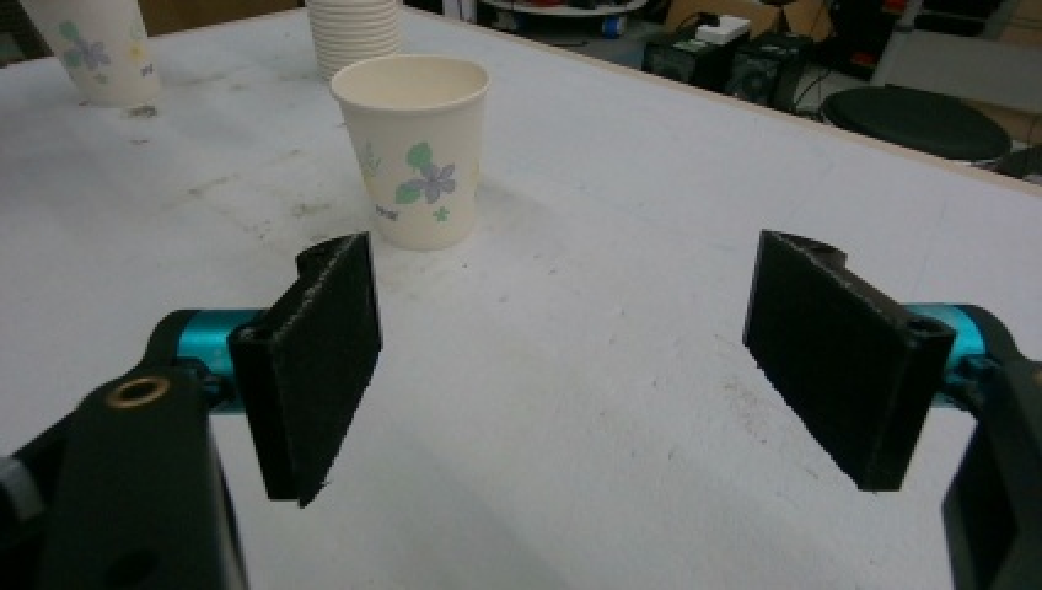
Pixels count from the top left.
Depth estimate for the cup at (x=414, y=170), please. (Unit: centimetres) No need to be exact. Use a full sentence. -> In camera coordinates, the cup at (x=414, y=170) has a depth of 24 cm.
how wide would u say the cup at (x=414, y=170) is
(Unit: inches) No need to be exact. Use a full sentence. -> To fit around the cup at (x=414, y=170), the fingers should spread 2 in.
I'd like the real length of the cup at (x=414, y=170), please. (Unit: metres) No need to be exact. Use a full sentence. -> End to end, the cup at (x=414, y=170) spans about 0.10 m.
